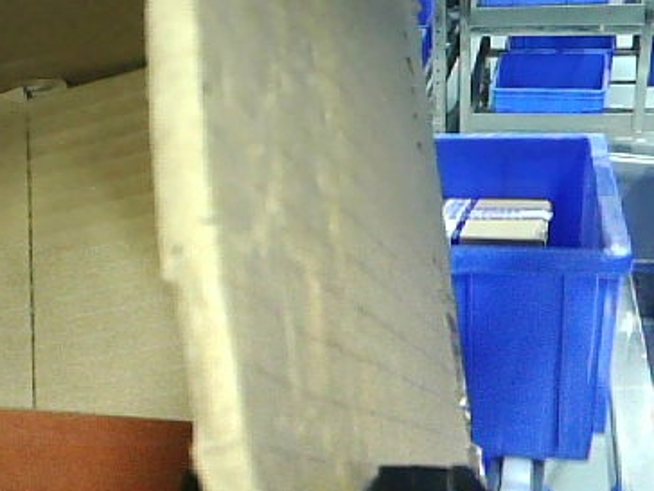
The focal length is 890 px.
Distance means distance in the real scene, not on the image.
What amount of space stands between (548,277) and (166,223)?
595mm

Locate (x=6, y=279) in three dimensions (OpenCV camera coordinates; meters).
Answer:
(-0.125, 0.014, 0.348)

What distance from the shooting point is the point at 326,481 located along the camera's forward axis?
0.314 ft

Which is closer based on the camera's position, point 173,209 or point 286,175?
point 173,209

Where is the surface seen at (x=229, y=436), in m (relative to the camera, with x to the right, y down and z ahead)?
(-0.008, 0.016, 0.076)

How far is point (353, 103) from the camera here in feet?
0.473

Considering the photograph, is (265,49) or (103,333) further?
(103,333)

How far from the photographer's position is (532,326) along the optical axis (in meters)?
0.660

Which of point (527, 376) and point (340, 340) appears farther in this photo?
point (527, 376)

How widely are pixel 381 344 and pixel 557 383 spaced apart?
56.3cm

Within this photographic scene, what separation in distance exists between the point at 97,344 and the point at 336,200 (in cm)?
22.3

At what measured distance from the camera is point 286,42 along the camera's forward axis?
0.110 meters

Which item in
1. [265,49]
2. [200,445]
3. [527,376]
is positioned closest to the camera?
[200,445]

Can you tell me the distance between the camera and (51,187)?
13.55 inches

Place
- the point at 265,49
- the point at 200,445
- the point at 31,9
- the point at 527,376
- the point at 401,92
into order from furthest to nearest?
the point at 527,376, the point at 31,9, the point at 401,92, the point at 265,49, the point at 200,445

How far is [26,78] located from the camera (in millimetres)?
332

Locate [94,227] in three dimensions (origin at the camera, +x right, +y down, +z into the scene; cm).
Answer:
(-8.7, -0.7, 33.5)

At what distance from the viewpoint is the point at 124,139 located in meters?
0.331

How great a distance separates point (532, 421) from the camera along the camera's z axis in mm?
693

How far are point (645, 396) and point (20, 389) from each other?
0.579 m

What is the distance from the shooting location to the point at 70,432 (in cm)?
17.1

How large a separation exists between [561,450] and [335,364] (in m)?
0.642

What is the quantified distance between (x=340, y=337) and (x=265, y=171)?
0.094 feet
